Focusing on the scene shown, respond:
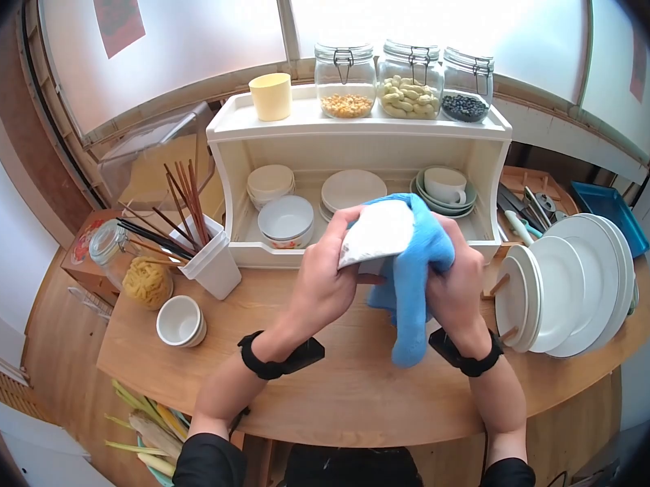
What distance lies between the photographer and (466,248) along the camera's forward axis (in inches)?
8.60

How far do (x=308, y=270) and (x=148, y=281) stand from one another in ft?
1.268

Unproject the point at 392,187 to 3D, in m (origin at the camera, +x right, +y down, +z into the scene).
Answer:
(0.176, -0.145, 0.617)

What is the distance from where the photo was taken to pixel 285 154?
599mm

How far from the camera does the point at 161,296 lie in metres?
0.444

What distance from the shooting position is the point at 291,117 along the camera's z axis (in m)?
0.416

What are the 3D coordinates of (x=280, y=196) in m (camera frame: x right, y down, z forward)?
(-0.097, -0.104, 0.537)

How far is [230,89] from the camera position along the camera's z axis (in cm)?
49.8

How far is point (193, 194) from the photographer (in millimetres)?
391

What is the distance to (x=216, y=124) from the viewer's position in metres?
0.390

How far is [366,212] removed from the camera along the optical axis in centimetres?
24.5

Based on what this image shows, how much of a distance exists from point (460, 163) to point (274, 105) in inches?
18.90

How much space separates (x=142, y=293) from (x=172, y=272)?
0.109 metres

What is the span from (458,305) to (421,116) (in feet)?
1.048

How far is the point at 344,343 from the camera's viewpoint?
0.408 metres

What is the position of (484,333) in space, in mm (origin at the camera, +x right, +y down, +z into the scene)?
(186, 105, 232)

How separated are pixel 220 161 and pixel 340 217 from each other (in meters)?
0.315
